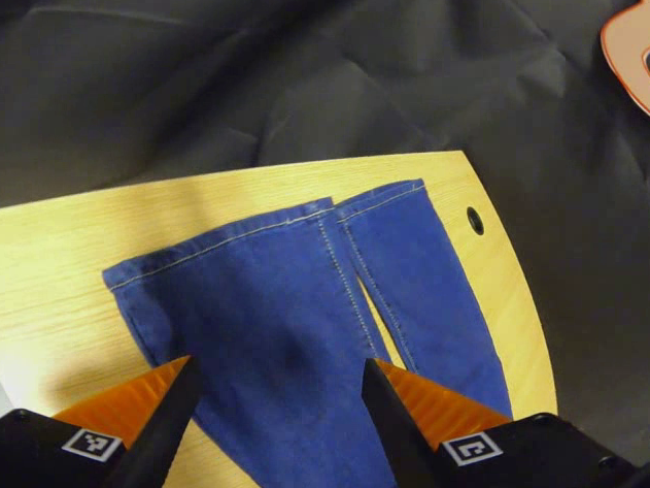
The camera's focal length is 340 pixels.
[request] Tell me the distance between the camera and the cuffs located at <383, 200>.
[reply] 13.9 in
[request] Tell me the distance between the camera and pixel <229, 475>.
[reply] 5.9 in
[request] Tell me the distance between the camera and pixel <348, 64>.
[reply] 24.7 in
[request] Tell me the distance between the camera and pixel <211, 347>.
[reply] 7.1 in
